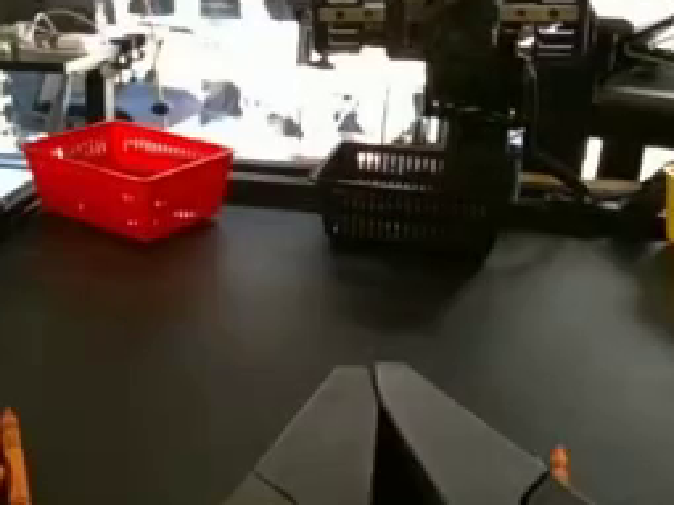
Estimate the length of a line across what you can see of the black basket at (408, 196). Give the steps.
True size ≈ 13.9 cm
Edges: (319, 192), (507, 206)
Size in pixels = √((507 − 319)² + (206 − 192)²) = 189 px
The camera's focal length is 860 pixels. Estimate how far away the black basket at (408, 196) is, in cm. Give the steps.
Depth = focal length × true size ÷ size in pixels = 860 × 13.9 ÷ 189 = 63.2 cm
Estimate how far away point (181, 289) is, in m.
0.587
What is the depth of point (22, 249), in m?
0.647
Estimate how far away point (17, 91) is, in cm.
329.8
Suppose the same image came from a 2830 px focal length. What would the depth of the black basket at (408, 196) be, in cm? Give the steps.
Depth = focal length × true size ÷ size in pixels = 2830 × 13.9 ÷ 189 = 208.1 cm
